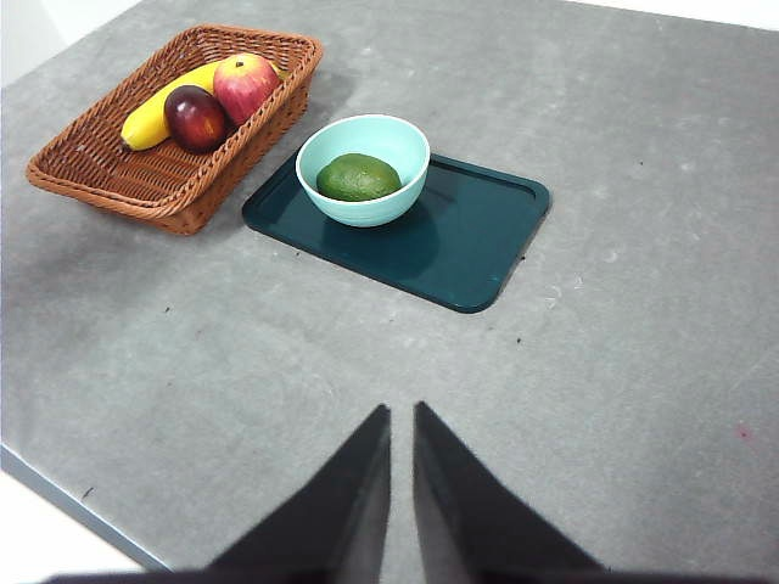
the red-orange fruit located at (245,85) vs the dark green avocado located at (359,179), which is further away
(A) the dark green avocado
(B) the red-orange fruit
B
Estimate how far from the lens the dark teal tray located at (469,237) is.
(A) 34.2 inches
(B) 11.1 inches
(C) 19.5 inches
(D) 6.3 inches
C
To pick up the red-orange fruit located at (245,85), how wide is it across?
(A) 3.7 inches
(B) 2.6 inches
B
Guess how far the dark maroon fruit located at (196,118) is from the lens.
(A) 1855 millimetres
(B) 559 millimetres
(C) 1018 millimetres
B
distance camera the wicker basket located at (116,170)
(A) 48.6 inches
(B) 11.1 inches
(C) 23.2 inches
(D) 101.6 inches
C
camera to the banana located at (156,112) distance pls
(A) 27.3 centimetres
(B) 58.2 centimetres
B
